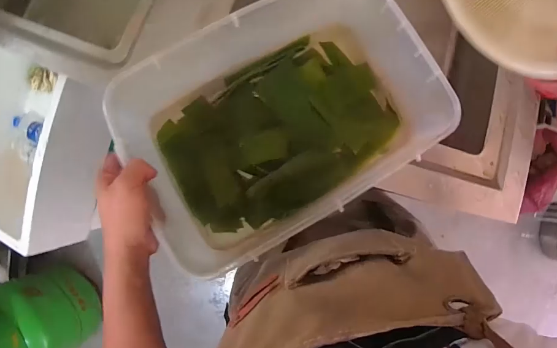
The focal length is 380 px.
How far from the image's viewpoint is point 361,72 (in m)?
0.557

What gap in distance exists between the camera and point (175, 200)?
0.475m

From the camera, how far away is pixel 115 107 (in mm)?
390

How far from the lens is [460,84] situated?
746 mm

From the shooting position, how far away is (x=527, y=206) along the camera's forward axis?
1.121m

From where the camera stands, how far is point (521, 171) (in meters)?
0.577

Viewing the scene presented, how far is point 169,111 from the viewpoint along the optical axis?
52.1cm

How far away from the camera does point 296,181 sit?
532 millimetres
